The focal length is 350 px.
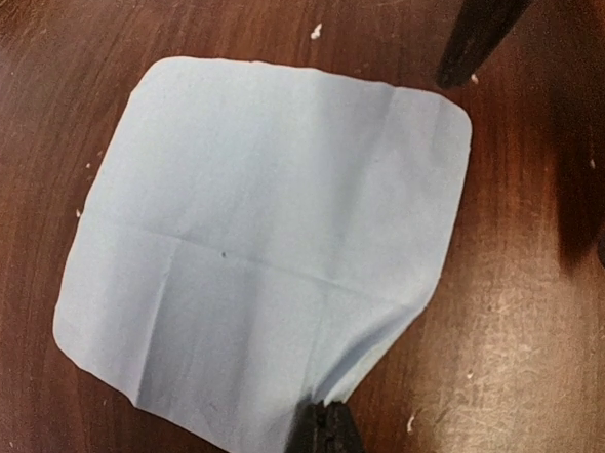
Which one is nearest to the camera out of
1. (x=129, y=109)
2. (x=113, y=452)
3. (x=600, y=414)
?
(x=600, y=414)

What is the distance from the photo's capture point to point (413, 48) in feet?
0.383

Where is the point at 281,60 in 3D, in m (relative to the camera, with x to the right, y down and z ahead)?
(-0.009, -0.065, 0.125)

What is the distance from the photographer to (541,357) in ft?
0.277

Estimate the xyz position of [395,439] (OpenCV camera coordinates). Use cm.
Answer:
(2.7, 6.4, 8.8)

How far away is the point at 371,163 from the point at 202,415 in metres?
0.100

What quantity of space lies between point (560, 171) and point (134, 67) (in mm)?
185

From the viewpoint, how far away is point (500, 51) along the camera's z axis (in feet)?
0.363

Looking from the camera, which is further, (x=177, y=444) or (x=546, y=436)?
(x=177, y=444)

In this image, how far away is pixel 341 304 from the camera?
0.326 feet

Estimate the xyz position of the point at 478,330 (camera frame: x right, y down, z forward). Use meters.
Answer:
(0.053, 0.031, 0.091)

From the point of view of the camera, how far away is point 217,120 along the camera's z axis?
123 millimetres

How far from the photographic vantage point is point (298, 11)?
13.1 centimetres

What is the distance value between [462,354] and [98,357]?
129mm

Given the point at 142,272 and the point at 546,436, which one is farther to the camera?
the point at 142,272

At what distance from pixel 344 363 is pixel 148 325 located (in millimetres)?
69

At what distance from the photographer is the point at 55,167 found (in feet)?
0.451

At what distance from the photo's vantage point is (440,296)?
0.096m

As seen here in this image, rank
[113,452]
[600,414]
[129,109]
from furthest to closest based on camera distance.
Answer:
[129,109], [113,452], [600,414]

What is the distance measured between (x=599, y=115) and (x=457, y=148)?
6.9 cm

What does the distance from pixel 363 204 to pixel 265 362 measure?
58 millimetres

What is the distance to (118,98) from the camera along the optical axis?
0.138 m

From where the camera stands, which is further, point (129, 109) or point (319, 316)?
point (129, 109)
